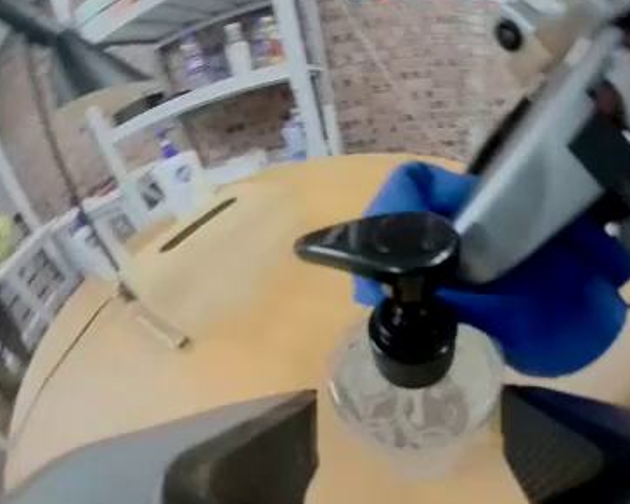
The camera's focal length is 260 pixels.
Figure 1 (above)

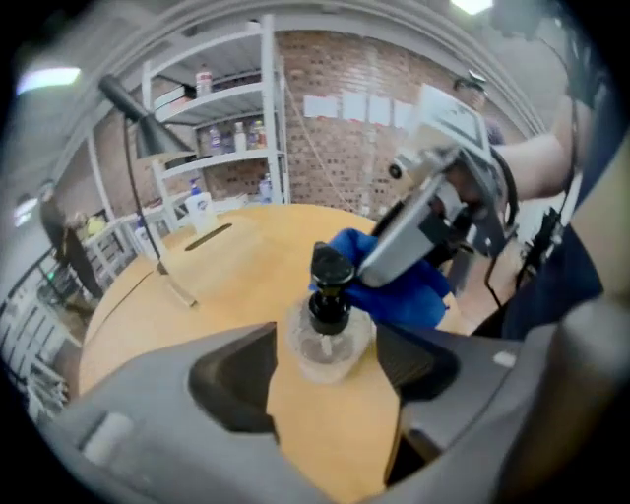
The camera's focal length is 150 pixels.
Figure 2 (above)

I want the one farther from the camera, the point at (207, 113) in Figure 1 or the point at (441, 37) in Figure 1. The point at (207, 113) in Figure 1.
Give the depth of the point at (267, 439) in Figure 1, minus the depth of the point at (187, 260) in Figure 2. -155 millimetres.
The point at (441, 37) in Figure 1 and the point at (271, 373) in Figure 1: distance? Approx. 1624 millimetres.
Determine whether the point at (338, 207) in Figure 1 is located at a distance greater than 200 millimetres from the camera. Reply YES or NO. YES.
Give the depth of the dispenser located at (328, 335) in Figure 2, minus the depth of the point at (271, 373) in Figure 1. -120 millimetres.
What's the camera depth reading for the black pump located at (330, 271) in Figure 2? Approx. 83 millimetres.
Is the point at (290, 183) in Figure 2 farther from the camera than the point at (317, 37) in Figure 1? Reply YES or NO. YES.
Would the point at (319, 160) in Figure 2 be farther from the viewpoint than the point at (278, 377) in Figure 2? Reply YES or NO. YES.
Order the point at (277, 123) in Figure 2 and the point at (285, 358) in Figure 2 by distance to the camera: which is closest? The point at (285, 358) in Figure 2.
